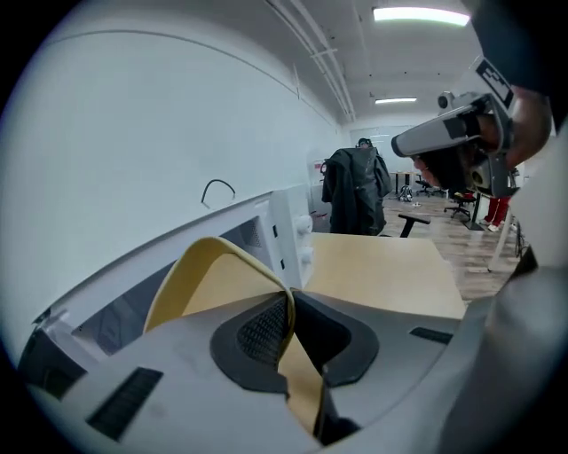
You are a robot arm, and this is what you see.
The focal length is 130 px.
- How far away does the spot @ (276, 223) sit from the point where this was shot, in m? Answer in a sentence.
- Along the camera's viewing axis, the spot @ (276, 223) is 0.244 meters out.
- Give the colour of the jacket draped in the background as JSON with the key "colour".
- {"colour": "black"}
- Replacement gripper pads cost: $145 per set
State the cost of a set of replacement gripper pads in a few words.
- $145 per set
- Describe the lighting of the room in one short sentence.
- The room is lit by bright ceiling lights.
- Compared with point (331, 267), is point (299, 127) closer to the camera?
- No.
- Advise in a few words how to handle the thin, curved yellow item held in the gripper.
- Grip it gently but securely.
